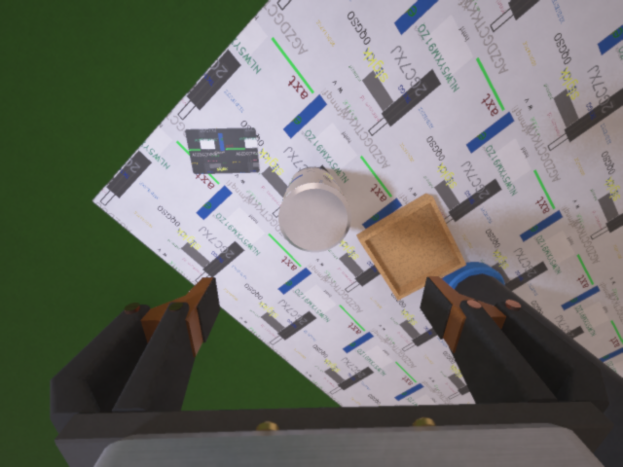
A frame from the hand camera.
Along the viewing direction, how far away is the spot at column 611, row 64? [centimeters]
28.9 centimeters
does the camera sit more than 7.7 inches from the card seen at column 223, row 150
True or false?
True
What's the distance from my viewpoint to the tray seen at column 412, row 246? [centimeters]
36.6 centimeters
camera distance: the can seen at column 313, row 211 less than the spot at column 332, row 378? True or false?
True
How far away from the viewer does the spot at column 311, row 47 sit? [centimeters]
27.9 centimeters
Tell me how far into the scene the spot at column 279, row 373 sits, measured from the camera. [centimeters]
171.9 centimeters
